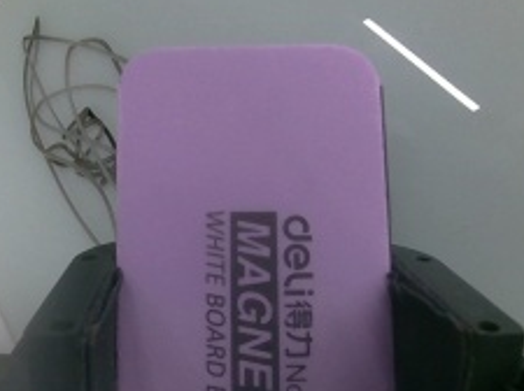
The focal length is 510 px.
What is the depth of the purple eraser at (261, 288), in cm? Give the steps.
Real size ≈ 4.4 cm
Edges: (122, 288), (385, 288)
Size in pixels = 385 - 122 = 263 px
Distance from the camera = focal length × real size / size in pixels = 510 × 4.4 / 263 = 8.5 cm
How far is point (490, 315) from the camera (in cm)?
7.2
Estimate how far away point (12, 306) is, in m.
0.177
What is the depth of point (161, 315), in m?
0.086
